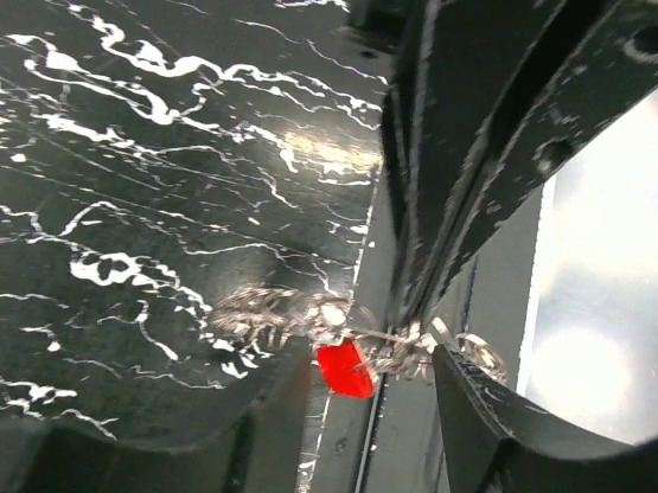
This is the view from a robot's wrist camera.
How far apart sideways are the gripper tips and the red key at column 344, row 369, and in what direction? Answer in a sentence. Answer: The lateral shift required before the jaws line up with the red key at column 344, row 369 is 0.5 inches left.
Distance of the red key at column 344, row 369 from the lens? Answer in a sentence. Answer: In camera coordinates, the red key at column 344, row 369 has a depth of 7.1 inches.
